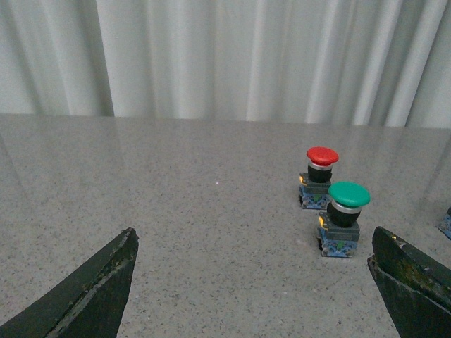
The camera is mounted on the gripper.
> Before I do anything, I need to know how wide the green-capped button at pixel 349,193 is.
3.8 cm.
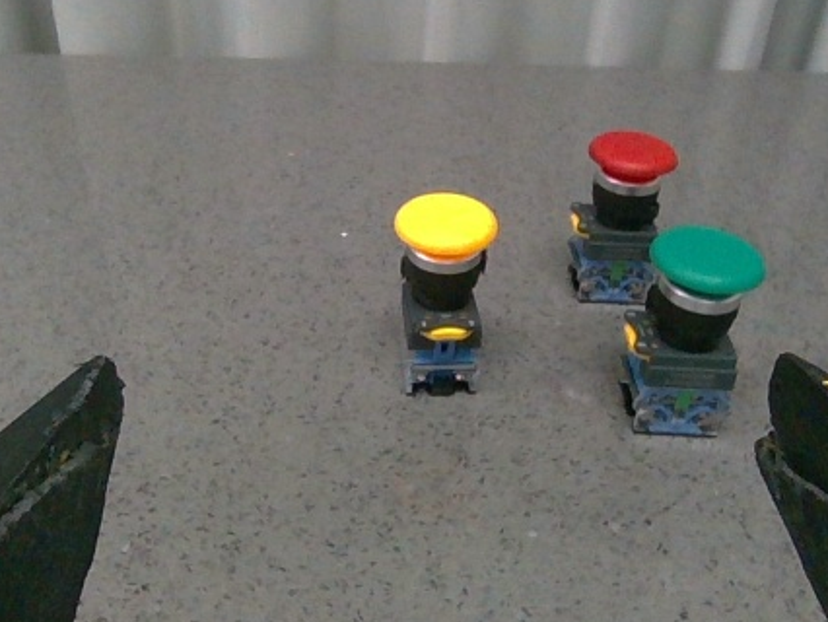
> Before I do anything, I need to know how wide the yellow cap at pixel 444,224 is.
3.9 cm.
